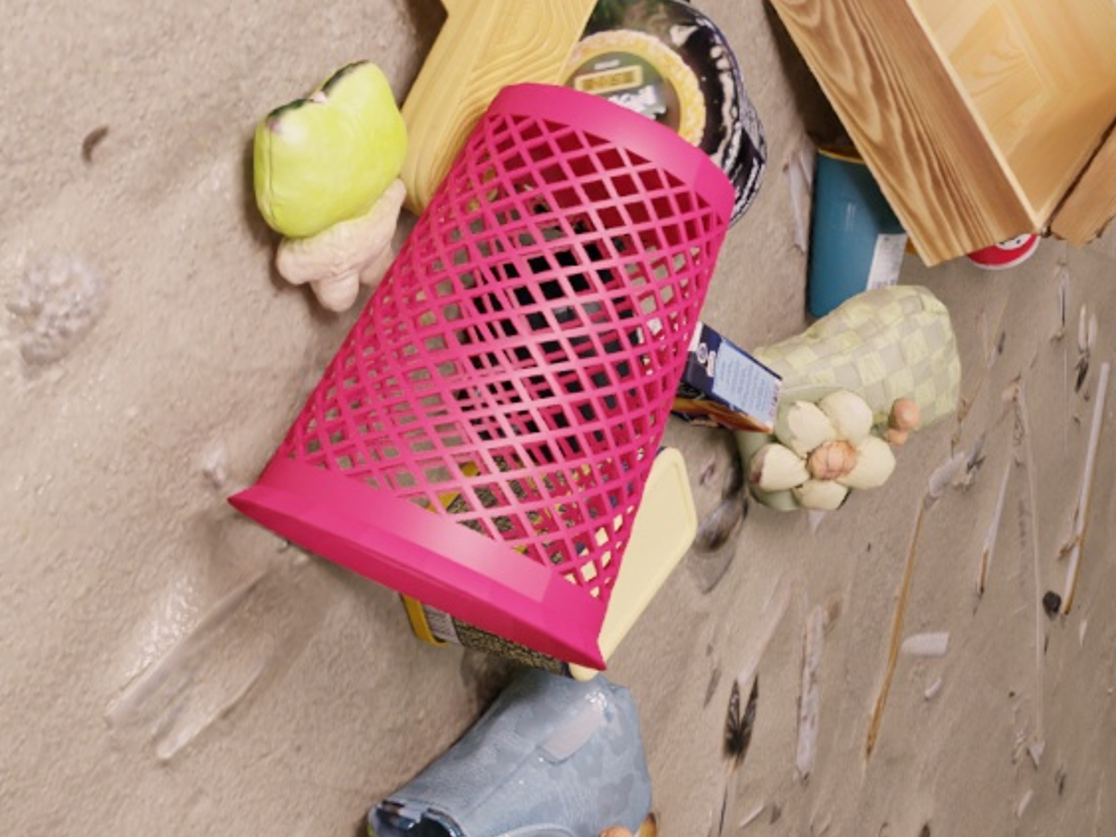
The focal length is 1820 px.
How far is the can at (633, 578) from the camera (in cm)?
97.6
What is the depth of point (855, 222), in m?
1.269
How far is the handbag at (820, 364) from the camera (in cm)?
123.7
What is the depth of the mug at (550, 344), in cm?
96.5
